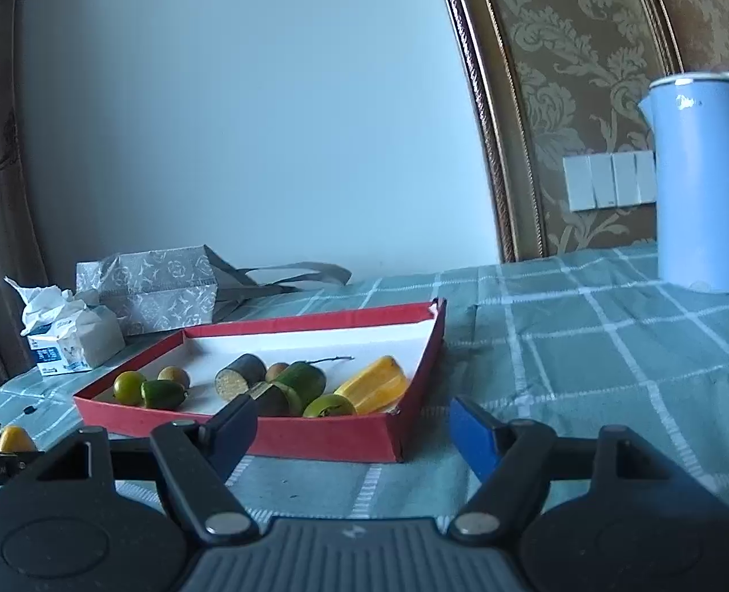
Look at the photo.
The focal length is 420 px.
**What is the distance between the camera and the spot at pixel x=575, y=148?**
roughly 61.1 centimetres

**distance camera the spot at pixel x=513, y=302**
roughly 45.2 centimetres

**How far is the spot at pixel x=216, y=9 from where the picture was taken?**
roughly 74.3 centimetres

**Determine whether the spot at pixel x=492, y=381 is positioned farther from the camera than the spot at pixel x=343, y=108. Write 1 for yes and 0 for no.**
0

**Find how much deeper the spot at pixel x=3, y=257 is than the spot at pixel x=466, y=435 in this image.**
roughly 73.3 centimetres

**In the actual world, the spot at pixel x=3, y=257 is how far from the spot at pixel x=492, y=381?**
roughly 121.9 centimetres

